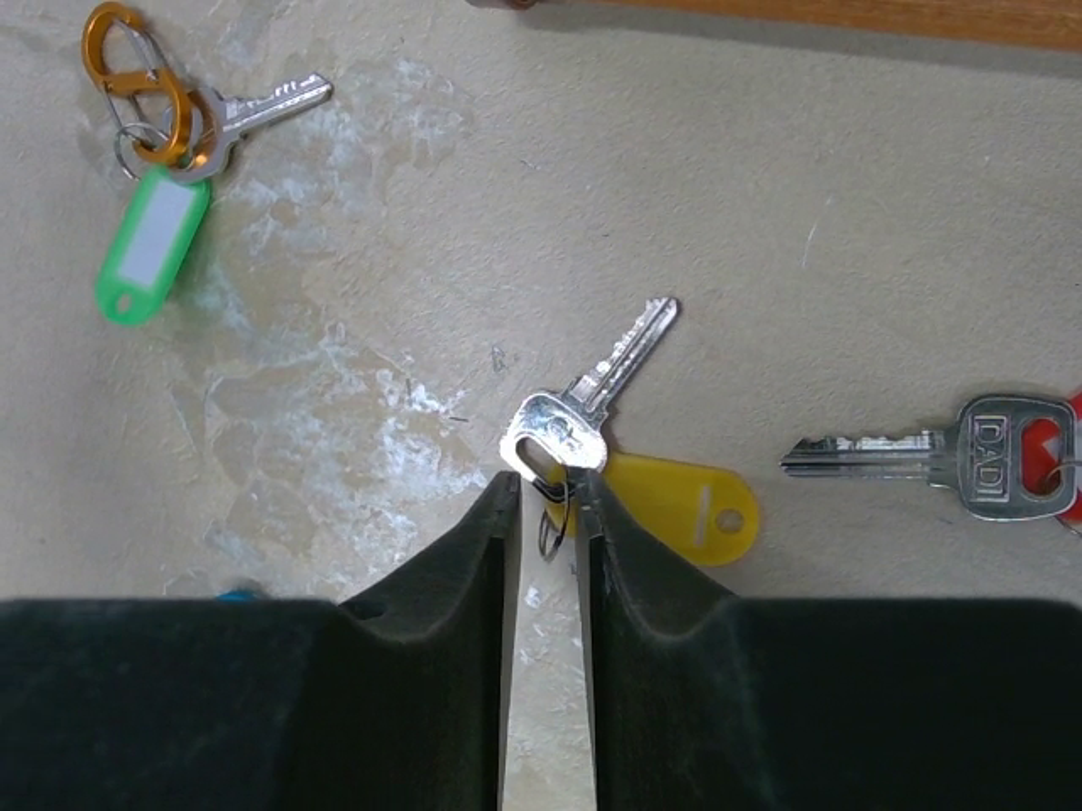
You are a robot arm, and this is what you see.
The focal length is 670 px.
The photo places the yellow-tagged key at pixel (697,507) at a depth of 14.8 cm.
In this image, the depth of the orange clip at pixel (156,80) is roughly 17.4 cm.
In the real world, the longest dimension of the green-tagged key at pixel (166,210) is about 4.1 cm.
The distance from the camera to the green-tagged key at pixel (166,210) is 17.9 cm.
